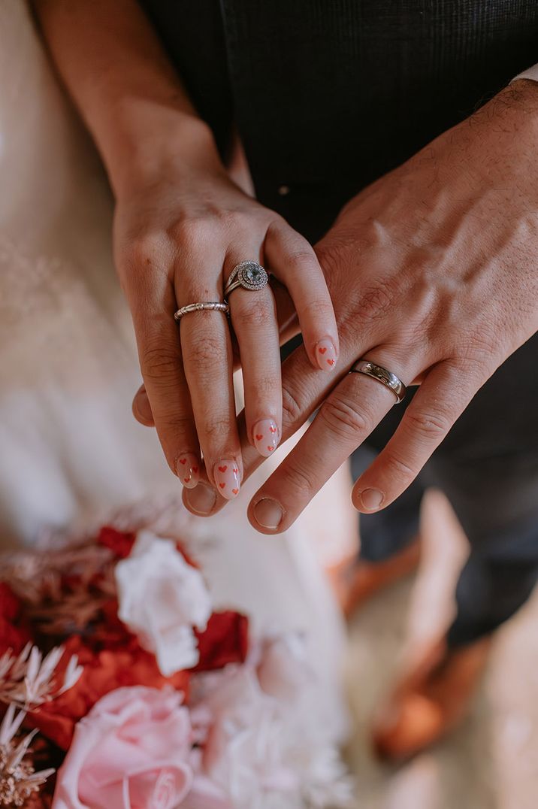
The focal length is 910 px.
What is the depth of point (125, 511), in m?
0.438
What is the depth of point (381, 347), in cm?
35.2
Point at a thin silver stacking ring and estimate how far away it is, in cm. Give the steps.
Position in the image: (201, 308)
Opposite edges: (174, 313), (228, 305)
Apparent span = sqrt((228 - 174)^2 + (313 - 305)^2) = 55 px
Physical span: about 2.0 cm
Distance = focal length * physical span / apparent span = 910 * 2.0 / 55 = 33.1 cm
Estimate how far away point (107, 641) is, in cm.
36.8
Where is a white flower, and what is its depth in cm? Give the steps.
Position in the image: (162, 602)
Opposite edges: (143, 531), (182, 668)
Apparent span = sqrt((182 - 143)^2 + (668 - 531)^2) = 142 px
Physical span: about 5.7 cm
Distance = focal length * physical span / apparent span = 910 * 5.7 / 142 = 36.5 cm
